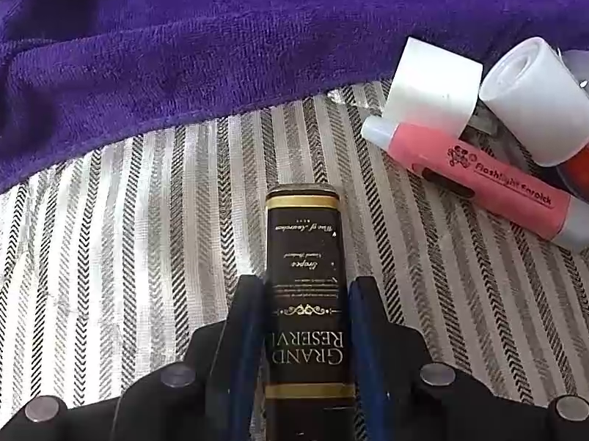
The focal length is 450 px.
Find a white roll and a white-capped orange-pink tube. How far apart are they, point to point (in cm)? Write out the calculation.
White roll: at (432, 92), depth: about 13.9 cm
White-capped orange-pink tube: at (570, 129), depth: about 12.0 cm
Gap across the image: about 4.2 cm
Depth gap = 13.9 - 12.0 = 1.9 cm
Distance = sqrt(gap across the image^2 + depth gap^2) = sqrt(4.2^2 + 1.9^2) = 4.6 cm
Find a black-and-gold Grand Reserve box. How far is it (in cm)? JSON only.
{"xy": [306, 305], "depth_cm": 11.6}
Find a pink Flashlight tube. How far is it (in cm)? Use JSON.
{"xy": [489, 184], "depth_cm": 13.5}
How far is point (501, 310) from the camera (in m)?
0.124
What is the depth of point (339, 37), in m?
0.146
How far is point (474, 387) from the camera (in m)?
0.071
